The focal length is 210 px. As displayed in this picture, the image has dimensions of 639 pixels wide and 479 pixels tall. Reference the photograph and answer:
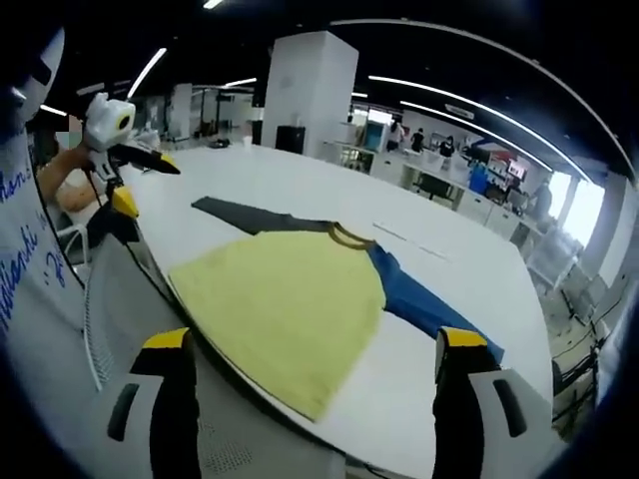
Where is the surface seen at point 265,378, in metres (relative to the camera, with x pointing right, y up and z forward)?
(-0.068, -0.188, 0.235)

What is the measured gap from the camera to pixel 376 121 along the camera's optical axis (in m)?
2.227

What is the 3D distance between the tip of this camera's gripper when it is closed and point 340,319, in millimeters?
232

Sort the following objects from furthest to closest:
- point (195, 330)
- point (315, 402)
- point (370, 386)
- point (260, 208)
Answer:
point (260, 208) > point (195, 330) > point (370, 386) > point (315, 402)

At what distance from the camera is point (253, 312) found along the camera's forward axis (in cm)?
32.7

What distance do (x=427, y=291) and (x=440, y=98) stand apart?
6591 mm

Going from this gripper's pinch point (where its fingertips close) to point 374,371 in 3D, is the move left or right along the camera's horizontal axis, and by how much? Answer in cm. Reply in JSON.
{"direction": "right", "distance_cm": 7.8}

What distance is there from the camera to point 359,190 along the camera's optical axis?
3.171ft

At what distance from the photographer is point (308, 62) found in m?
2.278

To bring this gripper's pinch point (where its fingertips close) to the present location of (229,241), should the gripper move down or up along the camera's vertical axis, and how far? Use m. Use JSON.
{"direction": "up", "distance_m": 0.050}

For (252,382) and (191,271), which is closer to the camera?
(252,382)

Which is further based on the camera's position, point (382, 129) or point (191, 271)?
point (382, 129)

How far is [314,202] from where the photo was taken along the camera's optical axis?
0.758 metres

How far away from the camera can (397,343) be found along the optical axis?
0.311 m

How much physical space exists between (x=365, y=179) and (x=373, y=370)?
1.063 m

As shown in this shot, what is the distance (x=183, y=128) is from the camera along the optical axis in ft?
17.006

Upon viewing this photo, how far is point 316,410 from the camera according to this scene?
0.205m

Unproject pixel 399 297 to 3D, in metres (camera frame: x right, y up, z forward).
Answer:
(0.174, -0.120, 0.400)

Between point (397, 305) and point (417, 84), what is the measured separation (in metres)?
5.482

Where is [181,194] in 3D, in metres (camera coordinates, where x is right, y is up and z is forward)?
(-0.516, 0.175, 0.680)

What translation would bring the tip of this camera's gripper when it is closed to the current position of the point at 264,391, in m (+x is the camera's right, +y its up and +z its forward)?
(-0.080, -0.146, 0.093)

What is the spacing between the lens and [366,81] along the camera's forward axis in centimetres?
476.1

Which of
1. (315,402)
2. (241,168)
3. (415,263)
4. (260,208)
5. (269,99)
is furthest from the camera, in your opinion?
(269,99)

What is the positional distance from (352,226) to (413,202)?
51.2 centimetres

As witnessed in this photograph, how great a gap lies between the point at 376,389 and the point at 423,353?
0.115 meters

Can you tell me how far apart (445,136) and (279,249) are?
23.054ft

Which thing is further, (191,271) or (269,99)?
(269,99)
